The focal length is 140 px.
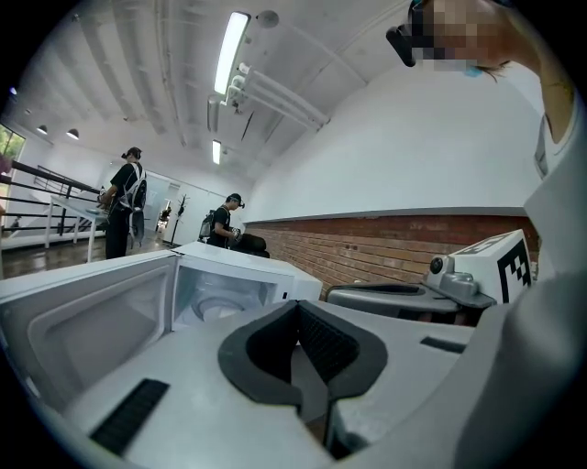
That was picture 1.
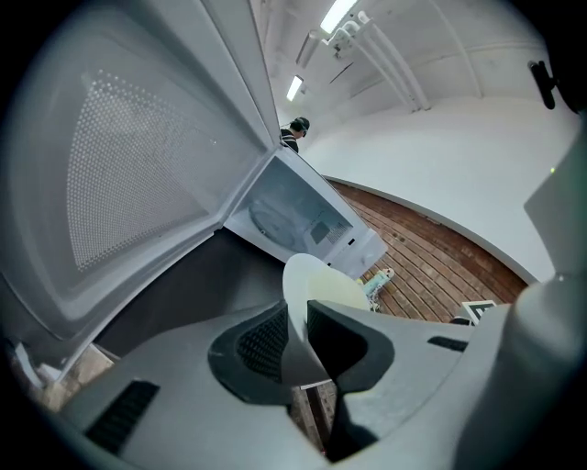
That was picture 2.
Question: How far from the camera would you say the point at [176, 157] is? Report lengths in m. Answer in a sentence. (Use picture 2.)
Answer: That's 0.08 m.

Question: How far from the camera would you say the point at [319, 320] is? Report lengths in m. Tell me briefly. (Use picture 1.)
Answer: 0.08 m.

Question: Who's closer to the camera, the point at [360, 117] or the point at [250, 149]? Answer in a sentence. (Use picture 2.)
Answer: The point at [250, 149] is closer to the camera.

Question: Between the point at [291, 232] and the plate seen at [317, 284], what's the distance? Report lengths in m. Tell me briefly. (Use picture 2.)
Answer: Close to 0.40 m.

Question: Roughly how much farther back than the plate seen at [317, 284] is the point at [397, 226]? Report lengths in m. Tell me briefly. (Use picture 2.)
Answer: By about 0.75 m.

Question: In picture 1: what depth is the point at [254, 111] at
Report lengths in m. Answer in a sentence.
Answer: The point at [254, 111] sits about 1.94 m away.

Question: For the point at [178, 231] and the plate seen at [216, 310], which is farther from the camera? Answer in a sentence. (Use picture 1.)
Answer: The point at [178, 231] is the farther one.

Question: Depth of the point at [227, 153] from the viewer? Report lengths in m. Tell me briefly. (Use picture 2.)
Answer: Close to 0.14 m.

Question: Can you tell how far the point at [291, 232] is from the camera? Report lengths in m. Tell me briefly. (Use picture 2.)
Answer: Maybe 0.55 m.

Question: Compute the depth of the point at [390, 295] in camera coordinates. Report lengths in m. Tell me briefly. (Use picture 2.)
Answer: Depth: 0.72 m.

